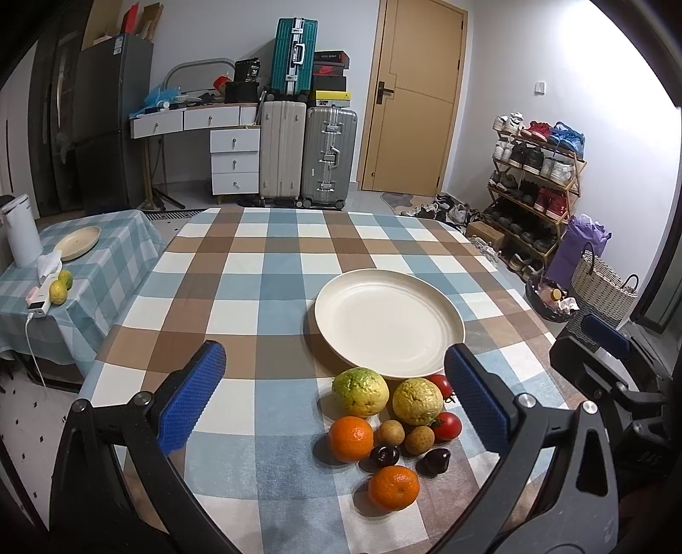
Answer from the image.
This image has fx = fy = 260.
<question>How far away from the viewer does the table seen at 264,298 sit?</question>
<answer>~41.4cm</answer>
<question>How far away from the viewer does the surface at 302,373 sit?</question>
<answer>~30.6cm</answer>
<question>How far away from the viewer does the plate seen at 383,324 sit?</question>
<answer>~39.2cm</answer>
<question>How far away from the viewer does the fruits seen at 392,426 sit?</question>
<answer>~23.0cm</answer>
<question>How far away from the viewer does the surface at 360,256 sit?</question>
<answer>~56.3cm</answer>
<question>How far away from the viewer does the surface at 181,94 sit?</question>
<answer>~162.1cm</answer>
